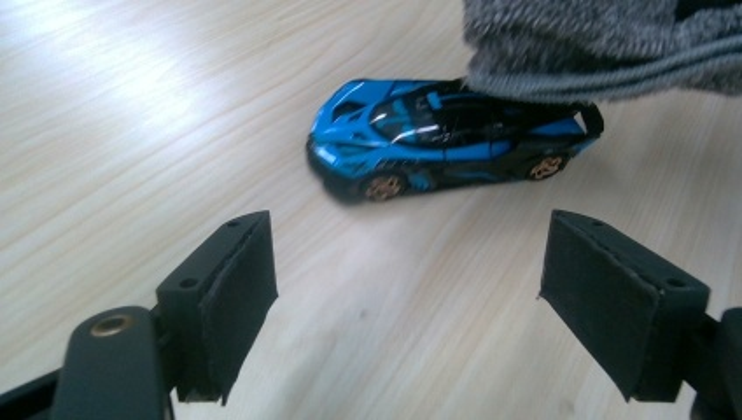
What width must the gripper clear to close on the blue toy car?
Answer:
5.5 centimeters.
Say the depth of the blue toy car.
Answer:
18.6 centimeters.
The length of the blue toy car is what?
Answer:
15.2 centimeters.
